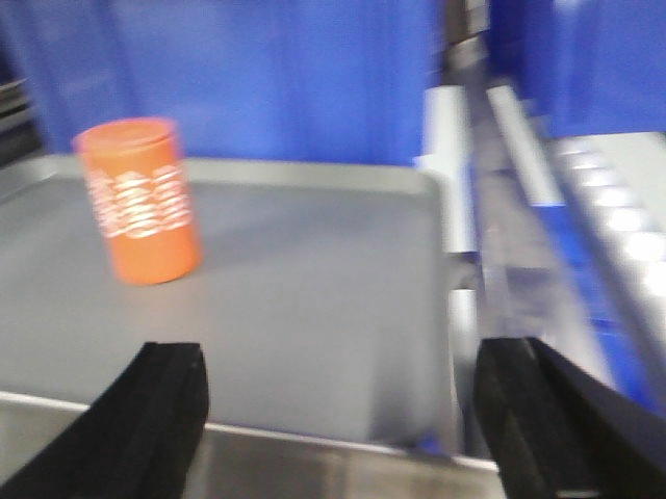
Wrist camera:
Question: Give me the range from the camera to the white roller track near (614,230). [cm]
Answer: 34.2

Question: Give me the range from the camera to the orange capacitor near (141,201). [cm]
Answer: 26.6

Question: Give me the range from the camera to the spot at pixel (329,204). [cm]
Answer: 36.5

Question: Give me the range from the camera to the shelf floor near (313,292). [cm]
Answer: 27.5

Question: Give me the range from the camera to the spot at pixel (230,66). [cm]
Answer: 39.2

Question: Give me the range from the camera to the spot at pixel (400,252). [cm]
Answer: 30.7

